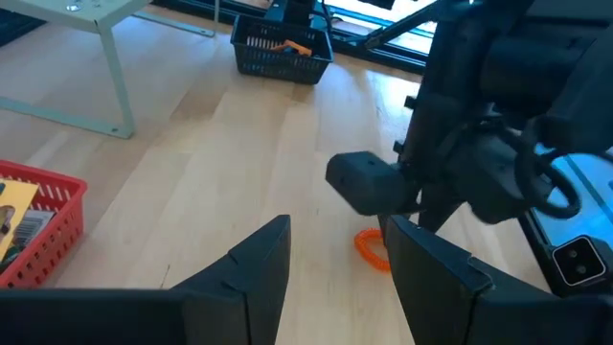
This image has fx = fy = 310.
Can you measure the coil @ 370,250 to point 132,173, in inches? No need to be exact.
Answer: 10 in
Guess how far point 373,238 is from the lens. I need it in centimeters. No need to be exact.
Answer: 33 cm
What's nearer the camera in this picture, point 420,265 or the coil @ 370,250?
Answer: point 420,265
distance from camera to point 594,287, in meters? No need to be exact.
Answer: 0.31 m
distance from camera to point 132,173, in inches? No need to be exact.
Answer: 13 in
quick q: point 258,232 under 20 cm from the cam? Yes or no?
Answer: yes
